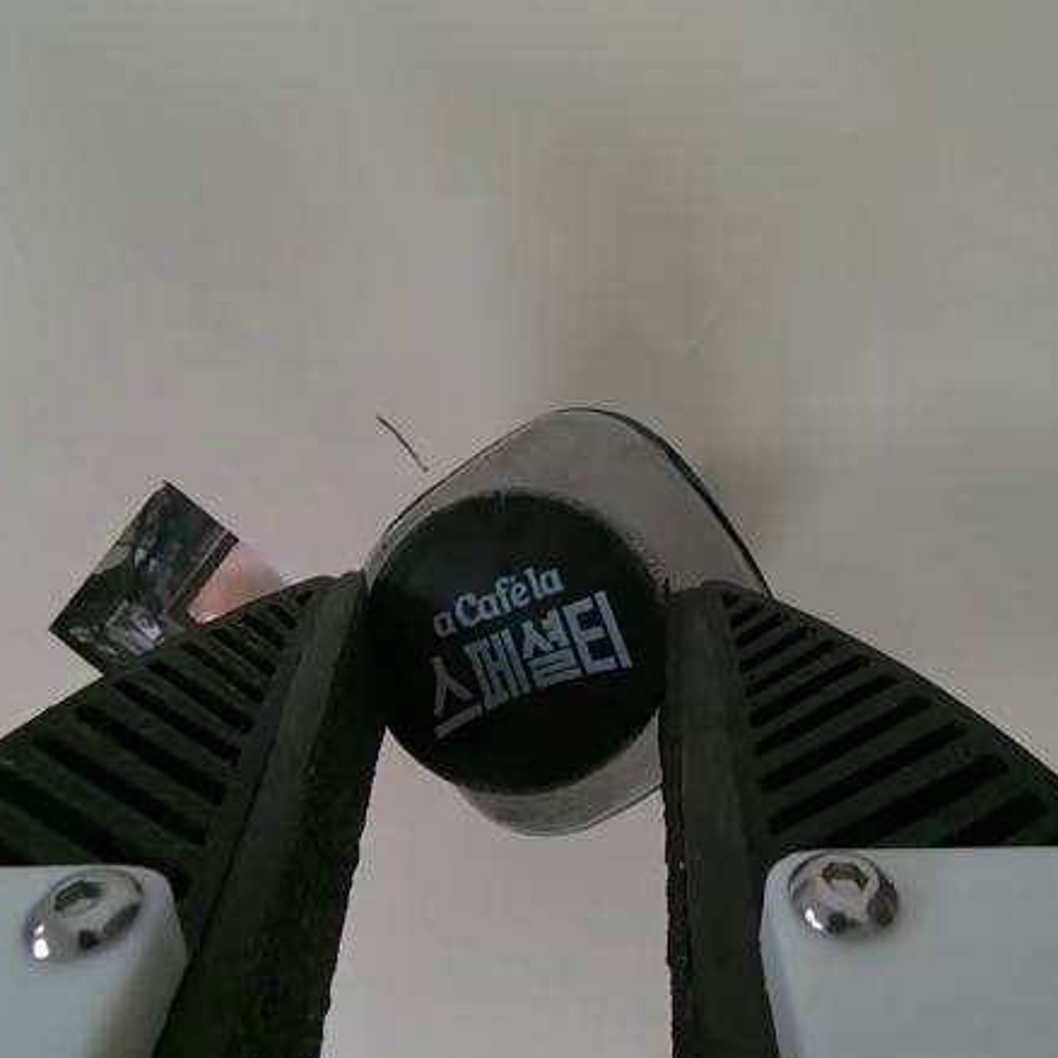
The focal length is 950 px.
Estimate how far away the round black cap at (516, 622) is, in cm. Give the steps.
Physical span ≈ 3.6 cm
Endpoints: (516, 492), (516, 791)
Span in pixels = 791 − 492 = 299 px
Depth = focal length × physical span / span in pixels = 950 × 3.6 / 299 = 11.4 cm
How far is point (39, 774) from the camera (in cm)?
8.0
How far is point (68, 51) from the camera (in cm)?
29.2
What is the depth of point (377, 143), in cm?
28.5
